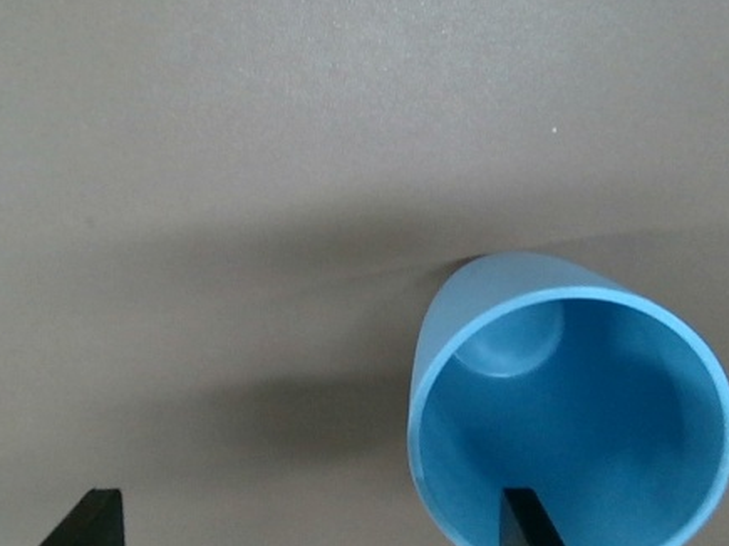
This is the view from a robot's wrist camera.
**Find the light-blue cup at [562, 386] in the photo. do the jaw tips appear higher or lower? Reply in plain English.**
The jaw tips are lower in the photo.

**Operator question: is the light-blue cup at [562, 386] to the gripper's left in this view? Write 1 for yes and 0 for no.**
0

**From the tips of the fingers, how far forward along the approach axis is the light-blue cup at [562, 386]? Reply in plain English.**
For the fingertips to be even with the light-blue cup at [562, 386], the arm must advance 0.081 m.

